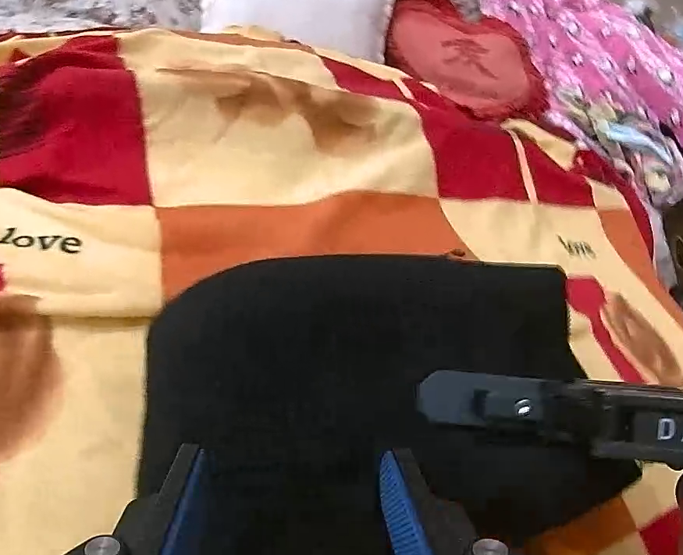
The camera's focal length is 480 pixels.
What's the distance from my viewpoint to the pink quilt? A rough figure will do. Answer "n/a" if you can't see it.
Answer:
105 cm or so.
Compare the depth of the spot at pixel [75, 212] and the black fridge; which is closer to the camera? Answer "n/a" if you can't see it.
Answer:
n/a
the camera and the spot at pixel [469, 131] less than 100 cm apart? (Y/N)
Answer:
Y.
